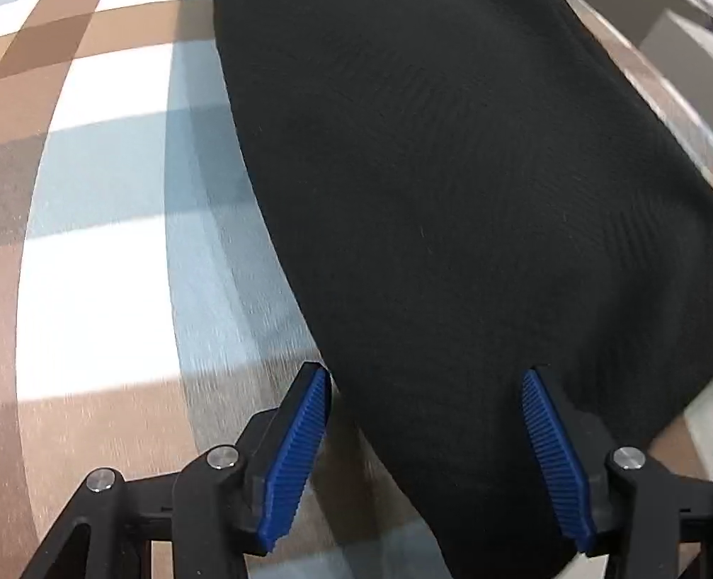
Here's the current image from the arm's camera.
Where in the image do you see the black knit garment, and how far from the camera (in m)?
[474, 168], 0.173 m
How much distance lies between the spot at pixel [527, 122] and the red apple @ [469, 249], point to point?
No red apple in this image.
Looking at this photo, what's the depth of the spot at pixel [648, 434]?
0.139 m.
Could you tell me how far apart the spot at pixel [238, 17] and the spot at pixel [331, 512] really are?
0.234 m.
Where in the image do you see the checked tablecloth, and how far from the camera (in m)?
[83, 239], 0.163 m
